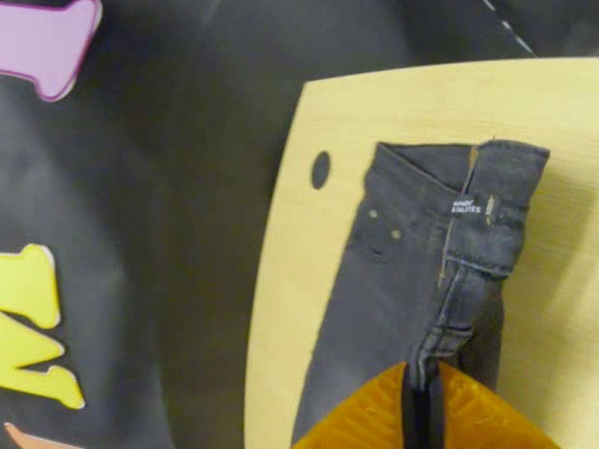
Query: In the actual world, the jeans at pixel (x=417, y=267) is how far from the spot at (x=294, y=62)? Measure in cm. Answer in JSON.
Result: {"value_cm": 45.7}
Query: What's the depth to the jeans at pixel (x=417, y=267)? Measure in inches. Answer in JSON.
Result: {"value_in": 13.0}
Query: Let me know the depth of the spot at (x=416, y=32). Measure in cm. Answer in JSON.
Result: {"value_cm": 60.7}
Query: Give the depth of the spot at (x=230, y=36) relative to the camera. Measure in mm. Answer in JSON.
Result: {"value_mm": 532}
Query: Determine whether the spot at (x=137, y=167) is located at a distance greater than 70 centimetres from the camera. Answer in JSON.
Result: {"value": false}
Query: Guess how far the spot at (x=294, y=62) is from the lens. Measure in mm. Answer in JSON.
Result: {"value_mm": 597}
